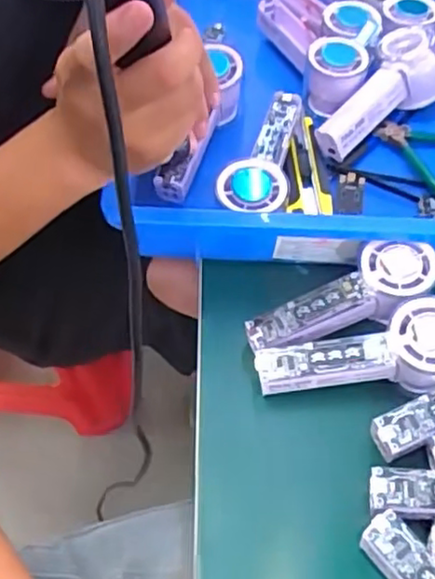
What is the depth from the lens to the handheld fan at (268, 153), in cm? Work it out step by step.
Opposite edges: (277, 92), (255, 213)
Actual span across the view ≈ 10.4 cm
Span in pixels = √((277 - 255)² + (213 - 92)²) = 123 px
Focal length ≈ 660 px
Depth = focal length × actual span / span in pixels = 660 × 10.4 / 123 = 55.8 cm
